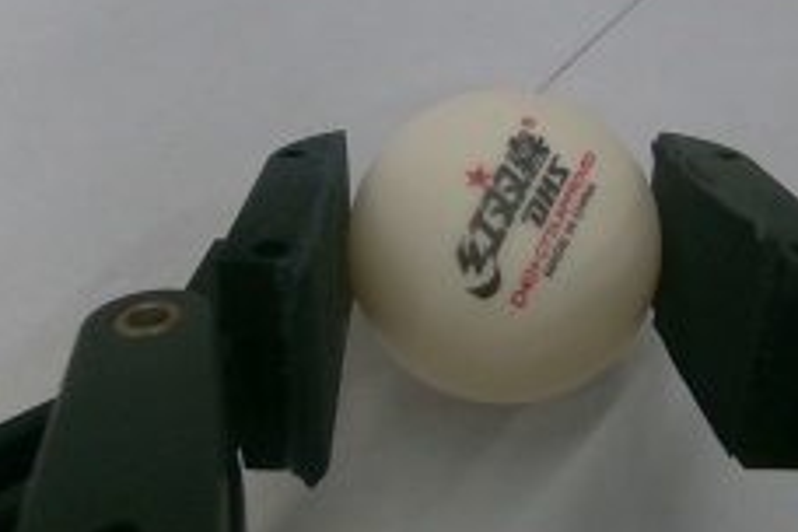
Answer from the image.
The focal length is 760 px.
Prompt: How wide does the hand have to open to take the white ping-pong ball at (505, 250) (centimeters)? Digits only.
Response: 3.9

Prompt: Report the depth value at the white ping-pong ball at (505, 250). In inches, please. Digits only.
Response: 3.6

